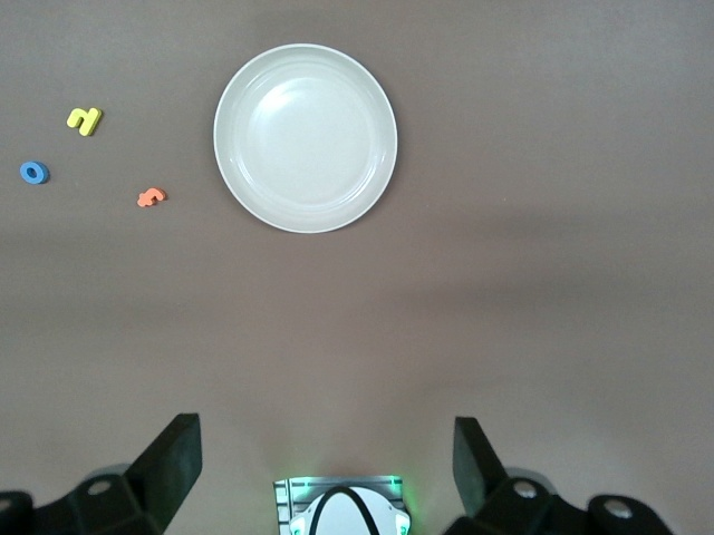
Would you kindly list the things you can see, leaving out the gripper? White plate, yellow, blue and orange letter-like pieces, white device with black cable
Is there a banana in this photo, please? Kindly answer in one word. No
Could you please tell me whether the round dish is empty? Yes, the round dish is empty.
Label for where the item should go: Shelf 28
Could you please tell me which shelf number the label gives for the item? Shelf 28
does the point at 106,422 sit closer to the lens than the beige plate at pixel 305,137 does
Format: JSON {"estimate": false}
